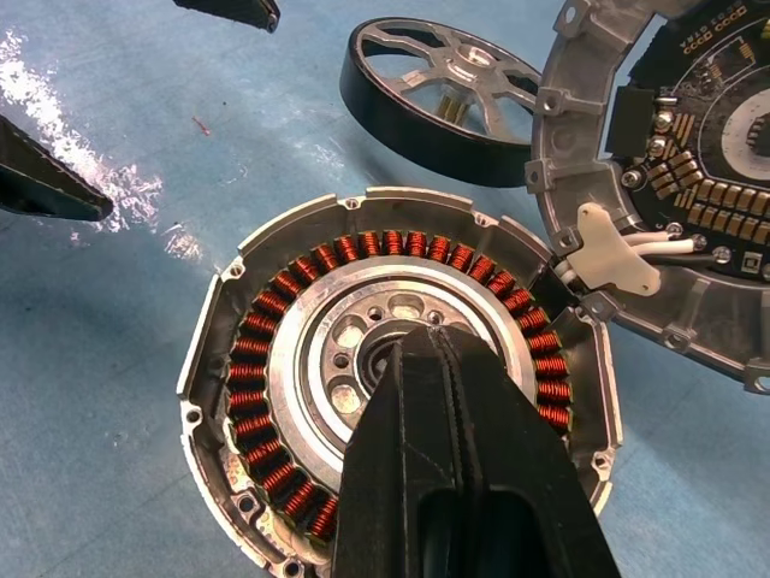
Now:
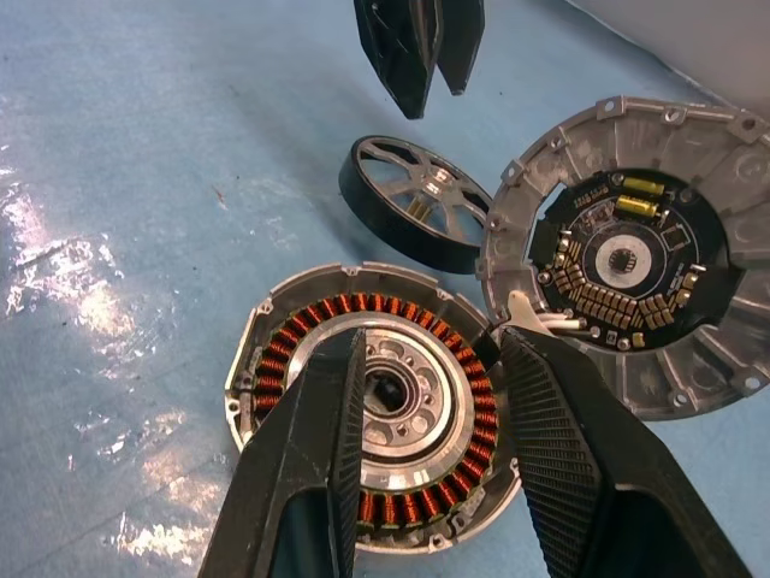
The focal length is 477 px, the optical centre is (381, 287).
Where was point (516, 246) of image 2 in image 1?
[585, 134]
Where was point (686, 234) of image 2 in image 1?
out of view
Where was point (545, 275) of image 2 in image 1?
[634, 174]
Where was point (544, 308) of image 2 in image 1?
[635, 226]
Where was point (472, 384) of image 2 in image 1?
[531, 343]
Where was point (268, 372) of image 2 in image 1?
[246, 357]
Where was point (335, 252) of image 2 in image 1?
[347, 180]
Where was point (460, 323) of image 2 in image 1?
[510, 256]
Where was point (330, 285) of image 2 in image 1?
[326, 227]
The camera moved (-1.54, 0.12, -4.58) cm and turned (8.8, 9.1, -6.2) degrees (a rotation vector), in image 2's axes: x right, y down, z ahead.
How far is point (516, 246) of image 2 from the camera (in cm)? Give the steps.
In image 1: (585, 134)
Lens distortion: small
Without the rotation = (585, 134) rotated by (-8.8, -9.1, 6.2) degrees = (506, 234)
Parallax in y = 234 - 246 = -12 px
Pixels from centre = 234 - 287 = -53 px
Depth = (focal length * move down - pixels from centre * move ahead) / parallax = (477 * 0.12 - (-53) * (-4.58)) / (-12) = (57.24 - 242.74) / (-12) = -185.5 / (-12) = 15.5 cm
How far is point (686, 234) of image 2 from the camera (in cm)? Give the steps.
In image 1: out of view, so can't triangulate
Depth ≈ 13.3 cm
